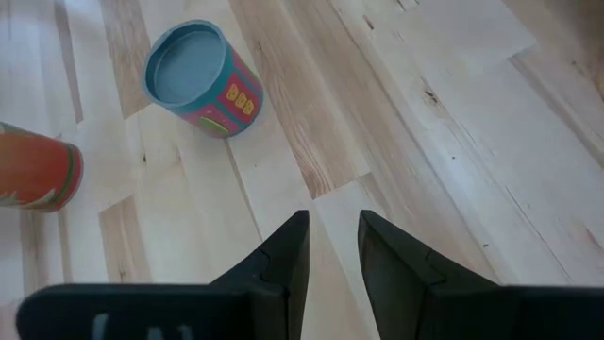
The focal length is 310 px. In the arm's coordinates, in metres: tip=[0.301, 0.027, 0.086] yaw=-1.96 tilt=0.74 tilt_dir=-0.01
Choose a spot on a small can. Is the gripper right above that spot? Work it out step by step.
Small can: at (200, 81)
Where the gripper would land: (371, 247)
Offset right in the image ≈ -0.096 m
Offset up in the image ≈ 0.102 m
Image right, in the arm's axes = (cos(yaw), sin(yaw)) = (cos(-1.96), sin(-1.96)) = (-0.379, -0.925)
Image up, in the arm's axes = (-sin(yaw), cos(yaw)) = (0.925, -0.379)
Move = offset right × image right + offset up × image up = -0.096 × (-0.379, -0.925) + 0.102 × (0.925, -0.379) = (0.131, 0.050) m
New position = tip + move = (0.301, 0.027) + (0.131, 0.050) = (0.432, 0.077) m
Distance to move = √(0.131² + 0.050²) = 0.140 m
Lined up (within 0.02 m)? 0.140 ≥ 0.02, so no
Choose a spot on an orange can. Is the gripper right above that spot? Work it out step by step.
Orange can: at (41, 161)
Where the gripper would land: (371, 247)
Offset right in the image ≈ -0.252 m
Offset up in the image ≈ 0.069 m
Image right, in the arm's axes = (cos(yaw), sin(yaw)) = (cos(-1.96), sin(-1.96)) = (-0.379, -0.925)
Image up, in the arm's axes = (-sin(yaw), cos(yaw)) = (0.925, -0.379)
Move = offset right × image right + offset up × image up = -0.252 × (-0.379, -0.925) + 0.069 × (0.925, -0.379) = (0.159, 0.207) m
New position = tip + move = (0.301, 0.027) + (0.159, 0.207) = (0.460, 0.234) m
Distance to move = √(0.159² + 0.207²) = 0.261 m
Lined up (within 0.02 m)? 0.261 ≥ 0.02, so no
